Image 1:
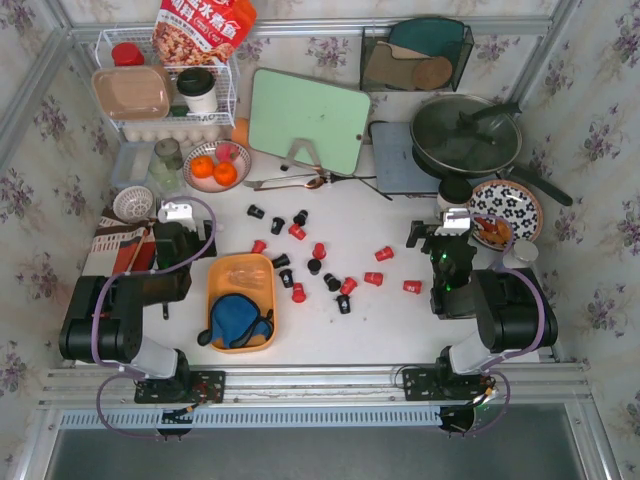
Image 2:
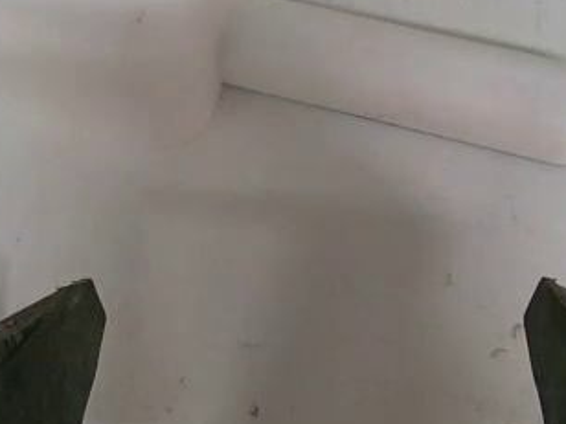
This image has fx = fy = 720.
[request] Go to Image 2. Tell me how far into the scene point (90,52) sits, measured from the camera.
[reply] 0.164 meters.
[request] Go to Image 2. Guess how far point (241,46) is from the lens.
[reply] 0.185 meters.
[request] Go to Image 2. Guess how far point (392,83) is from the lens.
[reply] 0.181 meters.
